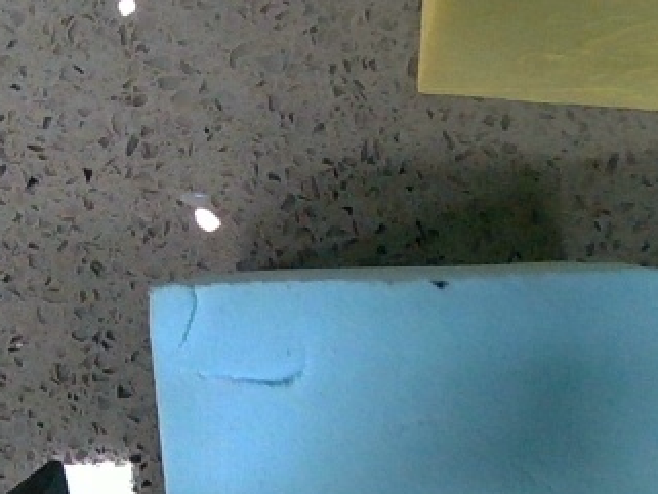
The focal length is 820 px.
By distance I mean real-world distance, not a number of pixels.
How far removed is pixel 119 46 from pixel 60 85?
1.2cm

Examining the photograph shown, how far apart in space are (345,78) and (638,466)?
0.256 feet

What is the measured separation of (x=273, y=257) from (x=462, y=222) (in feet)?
0.101

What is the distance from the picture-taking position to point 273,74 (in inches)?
5.26

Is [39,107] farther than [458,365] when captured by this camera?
Yes

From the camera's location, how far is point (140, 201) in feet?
0.441

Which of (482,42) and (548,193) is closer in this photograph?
(482,42)

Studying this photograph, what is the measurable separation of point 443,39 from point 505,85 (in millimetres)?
25

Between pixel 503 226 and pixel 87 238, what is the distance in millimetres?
68

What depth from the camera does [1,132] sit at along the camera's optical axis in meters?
0.136

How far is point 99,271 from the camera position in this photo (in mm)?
135

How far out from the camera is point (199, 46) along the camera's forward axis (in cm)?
13.5

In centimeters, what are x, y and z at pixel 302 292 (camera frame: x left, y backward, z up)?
(0.3, -8.1, -0.5)

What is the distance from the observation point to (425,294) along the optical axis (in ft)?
0.262

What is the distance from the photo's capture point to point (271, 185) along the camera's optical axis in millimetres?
133

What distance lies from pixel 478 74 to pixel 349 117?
0.027 meters

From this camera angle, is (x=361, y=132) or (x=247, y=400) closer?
(x=247, y=400)

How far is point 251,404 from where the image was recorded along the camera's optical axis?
8.1cm

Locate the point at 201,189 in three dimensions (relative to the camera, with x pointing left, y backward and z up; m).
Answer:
(0.021, -0.134, 0.009)

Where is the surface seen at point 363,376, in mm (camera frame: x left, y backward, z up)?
(-3, -80, -13)

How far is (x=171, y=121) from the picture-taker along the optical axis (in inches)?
5.30
